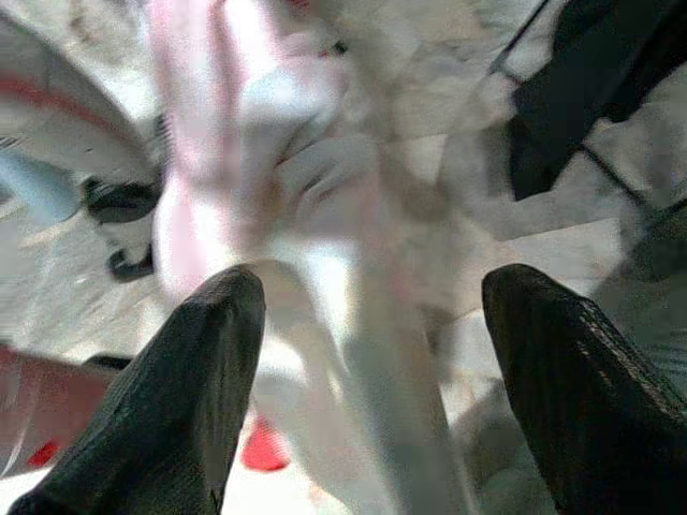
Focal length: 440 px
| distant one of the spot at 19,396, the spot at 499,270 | spot at 19,396 |
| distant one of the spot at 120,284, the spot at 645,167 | spot at 645,167 |
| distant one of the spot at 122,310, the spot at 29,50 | spot at 122,310 |
